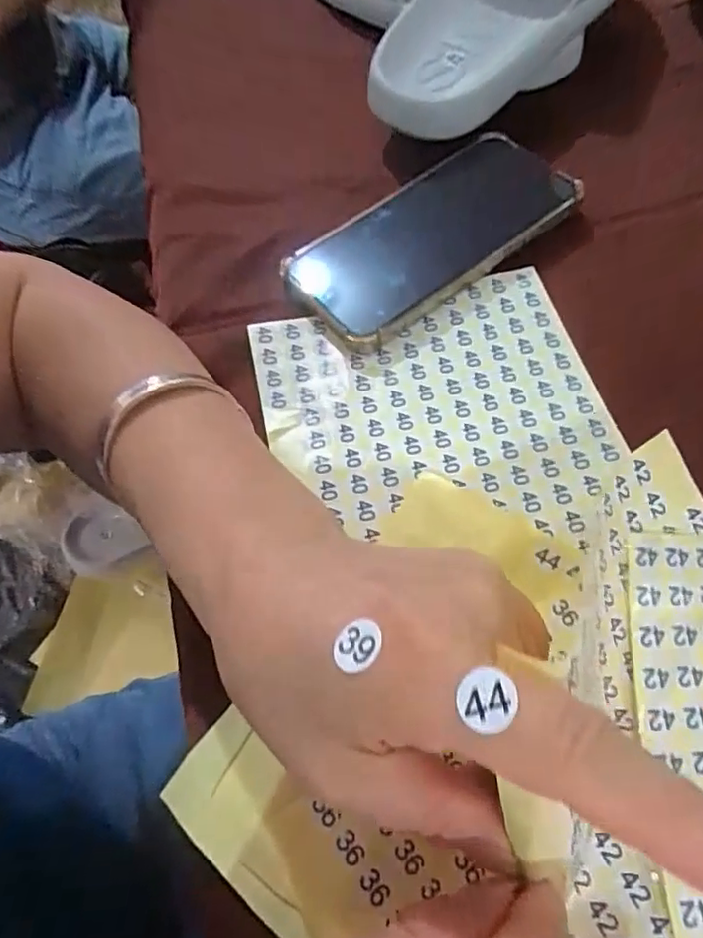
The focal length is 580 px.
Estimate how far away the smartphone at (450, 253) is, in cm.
31.5
